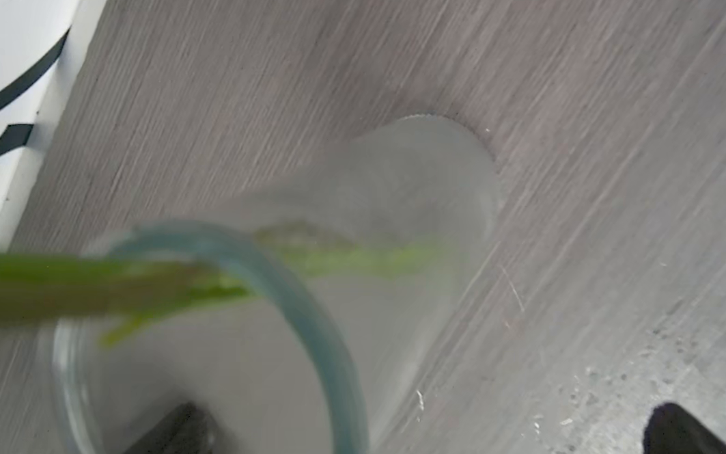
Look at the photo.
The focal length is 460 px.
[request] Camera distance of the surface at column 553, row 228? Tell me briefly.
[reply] The depth of the surface at column 553, row 228 is 25.3 cm.
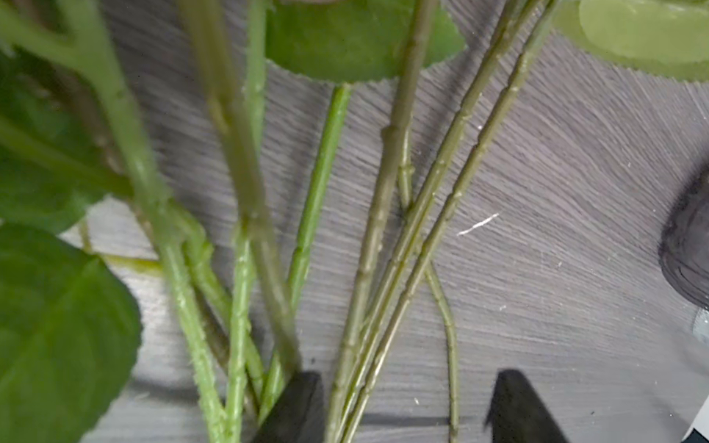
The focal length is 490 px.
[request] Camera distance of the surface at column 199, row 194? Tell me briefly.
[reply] The depth of the surface at column 199, row 194 is 13.0 cm.
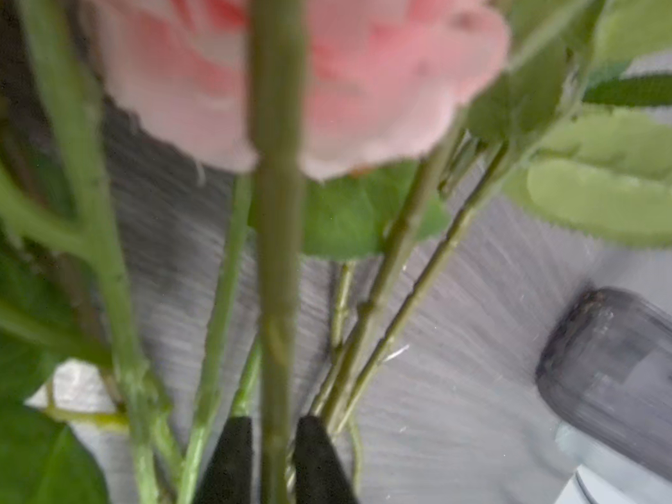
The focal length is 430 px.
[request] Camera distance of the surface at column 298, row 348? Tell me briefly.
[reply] The depth of the surface at column 298, row 348 is 15.1 cm.
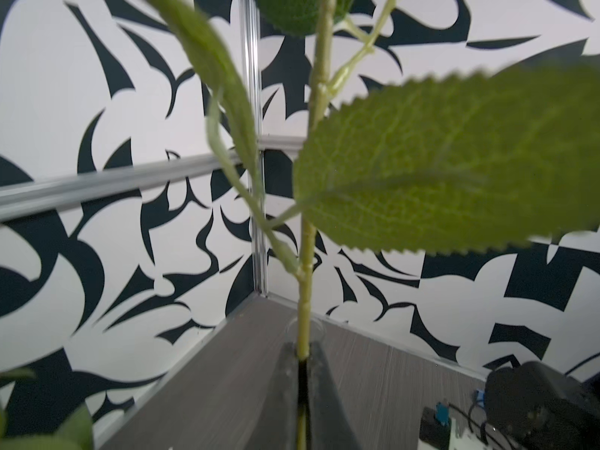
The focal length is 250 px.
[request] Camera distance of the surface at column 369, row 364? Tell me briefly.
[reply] The depth of the surface at column 369, row 364 is 60.6 cm.
